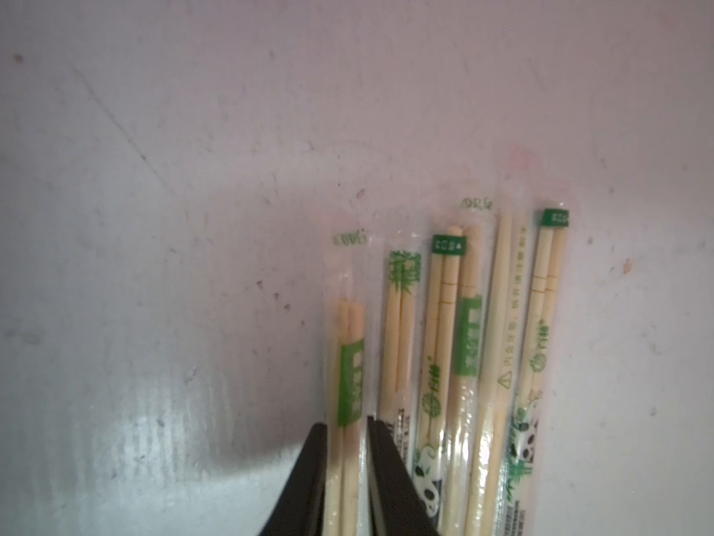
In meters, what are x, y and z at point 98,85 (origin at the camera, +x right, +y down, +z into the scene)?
(-0.065, -0.043, 0.074)

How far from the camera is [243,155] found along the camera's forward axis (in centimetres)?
8.6

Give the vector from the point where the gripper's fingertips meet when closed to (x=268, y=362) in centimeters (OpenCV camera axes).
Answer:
(-2.8, -2.2, 0.1)

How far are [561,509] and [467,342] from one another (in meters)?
0.10

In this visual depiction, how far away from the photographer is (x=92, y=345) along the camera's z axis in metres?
0.08

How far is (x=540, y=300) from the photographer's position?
12.1 centimetres

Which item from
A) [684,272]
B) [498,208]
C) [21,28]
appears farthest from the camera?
[684,272]

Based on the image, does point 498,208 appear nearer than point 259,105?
No

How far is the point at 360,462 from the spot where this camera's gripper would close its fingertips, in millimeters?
16

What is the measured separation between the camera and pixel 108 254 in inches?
3.12

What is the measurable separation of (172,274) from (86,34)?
0.191 feet

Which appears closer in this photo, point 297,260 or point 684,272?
point 297,260

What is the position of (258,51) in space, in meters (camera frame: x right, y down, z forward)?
(-0.028, -0.057, 0.084)

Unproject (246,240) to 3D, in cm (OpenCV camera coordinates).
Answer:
(-3.3, -0.8, 8.9)

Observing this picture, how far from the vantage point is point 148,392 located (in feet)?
0.28

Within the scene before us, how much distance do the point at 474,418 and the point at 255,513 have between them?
0.09 meters

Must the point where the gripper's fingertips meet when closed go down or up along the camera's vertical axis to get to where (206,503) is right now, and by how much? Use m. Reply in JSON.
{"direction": "down", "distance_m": 0.020}

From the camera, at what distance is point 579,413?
14.0 centimetres

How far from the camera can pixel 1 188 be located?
71 millimetres

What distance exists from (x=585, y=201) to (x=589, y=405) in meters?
0.09

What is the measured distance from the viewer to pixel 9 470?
0.08m

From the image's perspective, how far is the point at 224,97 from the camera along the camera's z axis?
83 mm

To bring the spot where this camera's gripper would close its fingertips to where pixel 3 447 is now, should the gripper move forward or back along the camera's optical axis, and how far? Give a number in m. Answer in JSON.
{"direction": "back", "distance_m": 0.018}

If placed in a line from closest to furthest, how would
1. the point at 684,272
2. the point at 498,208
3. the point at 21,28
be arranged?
the point at 21,28, the point at 498,208, the point at 684,272

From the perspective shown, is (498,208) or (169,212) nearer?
(169,212)

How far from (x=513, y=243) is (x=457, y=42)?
6.8 cm
